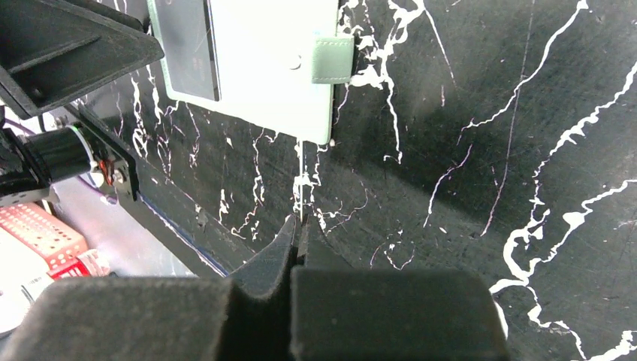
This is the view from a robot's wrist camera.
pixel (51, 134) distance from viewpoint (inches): 15.3
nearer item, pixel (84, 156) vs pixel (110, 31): pixel (110, 31)
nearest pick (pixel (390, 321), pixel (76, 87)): pixel (390, 321)
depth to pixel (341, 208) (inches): 8.4
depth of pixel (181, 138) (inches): 11.6
